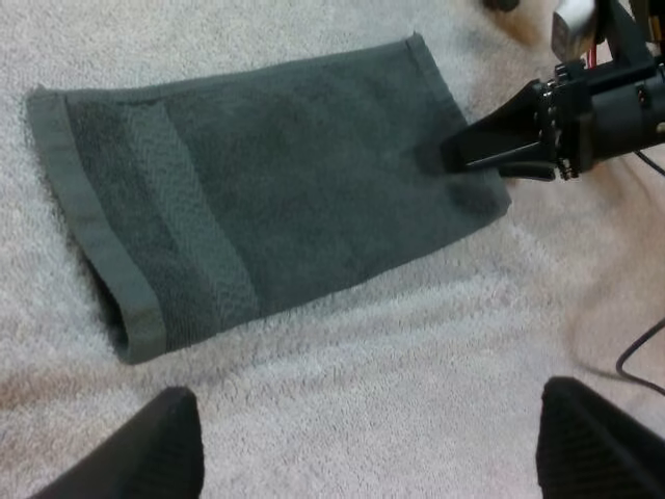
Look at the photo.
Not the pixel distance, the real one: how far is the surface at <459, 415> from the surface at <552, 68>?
32.6 cm
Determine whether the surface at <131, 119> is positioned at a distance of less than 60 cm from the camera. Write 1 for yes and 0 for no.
1
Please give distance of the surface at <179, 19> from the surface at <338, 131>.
11.8 cm
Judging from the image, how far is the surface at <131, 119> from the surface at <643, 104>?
29.5 cm
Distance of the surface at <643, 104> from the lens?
37.6 cm
